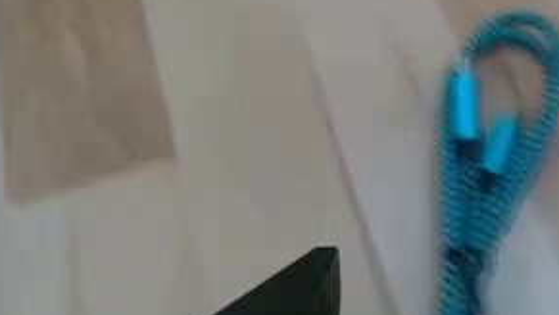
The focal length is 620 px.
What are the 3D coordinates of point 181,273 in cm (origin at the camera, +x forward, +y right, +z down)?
(16.5, -2.4, 2.9)

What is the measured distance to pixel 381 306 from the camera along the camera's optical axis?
0.150 metres

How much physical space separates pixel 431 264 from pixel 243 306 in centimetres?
8.1

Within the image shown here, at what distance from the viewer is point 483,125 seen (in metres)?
0.164

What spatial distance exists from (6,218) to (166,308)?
52 mm

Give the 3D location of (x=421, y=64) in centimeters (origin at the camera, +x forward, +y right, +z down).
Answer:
(17.6, 4.1, -2.7)

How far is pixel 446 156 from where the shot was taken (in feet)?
0.528

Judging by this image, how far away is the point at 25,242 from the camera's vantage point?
177 millimetres

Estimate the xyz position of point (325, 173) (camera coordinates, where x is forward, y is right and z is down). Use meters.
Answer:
(0.168, 0.013, 0.004)

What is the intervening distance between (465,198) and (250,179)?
0.058m

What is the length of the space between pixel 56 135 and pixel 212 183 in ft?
0.159

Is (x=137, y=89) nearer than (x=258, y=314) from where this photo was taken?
No

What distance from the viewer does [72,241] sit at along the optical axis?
175mm

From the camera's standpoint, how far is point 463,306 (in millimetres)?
144

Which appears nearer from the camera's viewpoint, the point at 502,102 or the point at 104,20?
the point at 502,102

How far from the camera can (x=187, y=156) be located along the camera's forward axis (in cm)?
17.9

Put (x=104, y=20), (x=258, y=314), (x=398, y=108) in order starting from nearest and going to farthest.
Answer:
(x=258, y=314) → (x=398, y=108) → (x=104, y=20)

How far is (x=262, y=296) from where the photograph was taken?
0.276ft

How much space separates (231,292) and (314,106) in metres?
0.055

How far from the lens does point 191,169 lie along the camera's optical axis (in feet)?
0.579

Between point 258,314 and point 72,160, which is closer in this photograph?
point 258,314

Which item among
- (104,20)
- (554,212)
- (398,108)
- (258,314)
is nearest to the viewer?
(258,314)
